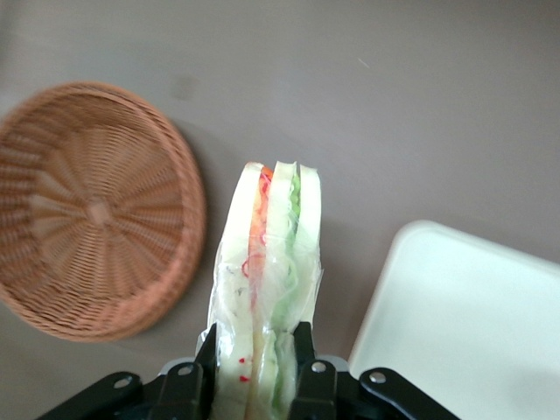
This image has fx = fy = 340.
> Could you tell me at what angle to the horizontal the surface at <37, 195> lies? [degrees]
1
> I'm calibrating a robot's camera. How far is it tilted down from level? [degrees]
81
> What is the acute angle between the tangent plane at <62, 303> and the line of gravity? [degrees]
37
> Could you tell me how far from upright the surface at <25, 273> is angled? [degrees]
29
